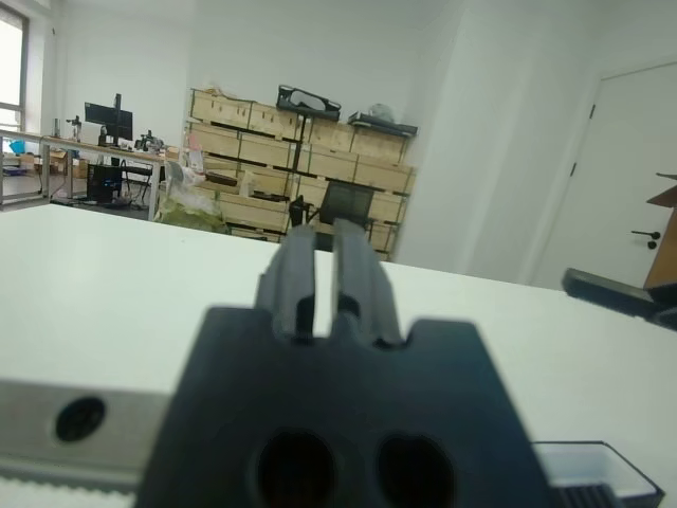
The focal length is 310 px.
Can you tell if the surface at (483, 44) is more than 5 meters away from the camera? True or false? false
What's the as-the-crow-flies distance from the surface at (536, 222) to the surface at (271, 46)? approx. 3.13 meters
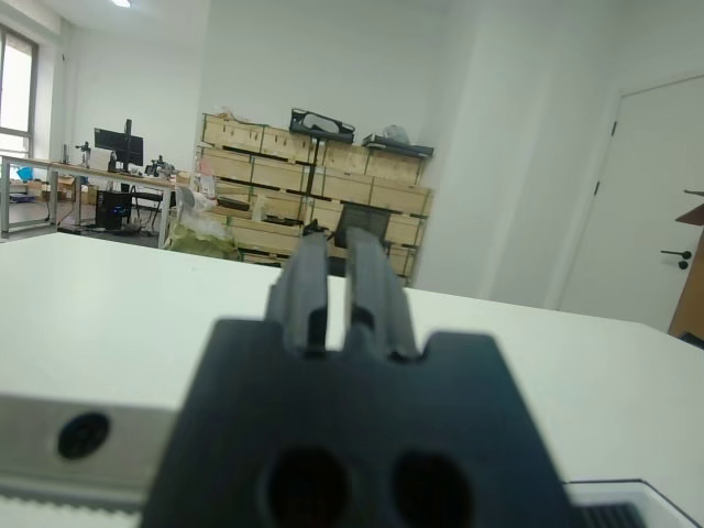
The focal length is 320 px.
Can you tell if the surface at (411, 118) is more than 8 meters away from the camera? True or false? false
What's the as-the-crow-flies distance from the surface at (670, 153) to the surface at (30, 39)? approx. 6.07 meters
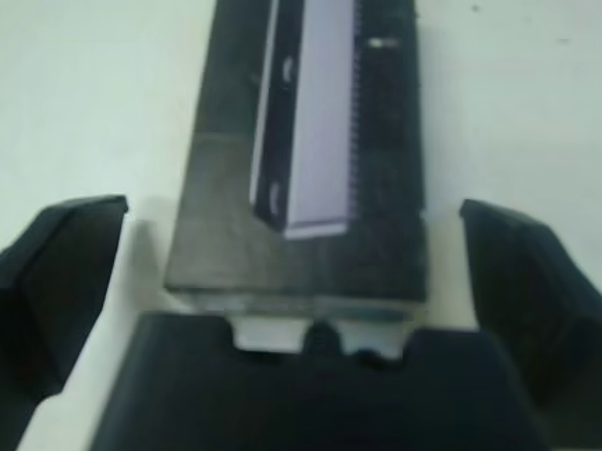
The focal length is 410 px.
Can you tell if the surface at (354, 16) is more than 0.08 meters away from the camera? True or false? true
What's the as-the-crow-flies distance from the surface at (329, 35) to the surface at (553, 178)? approx. 0.08 meters
